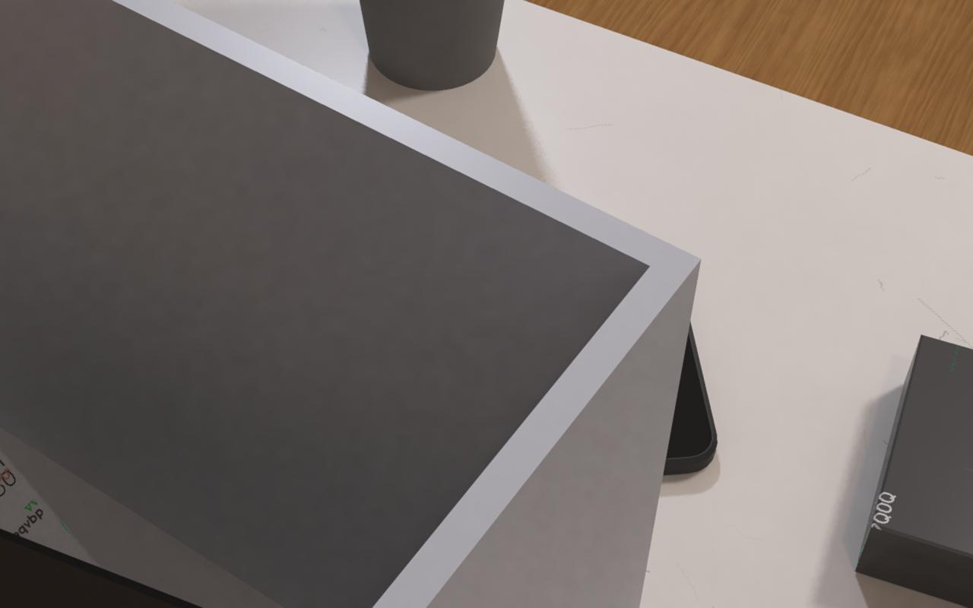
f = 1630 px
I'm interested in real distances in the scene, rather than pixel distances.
distance from the spot at (418, 576) to the spot at (433, 587) ... 3 mm.
camera depth of the spot at (433, 587) ... 237 mm.
Distance (the spot at (48, 63), the spot at (925, 474)) ... 280 mm.
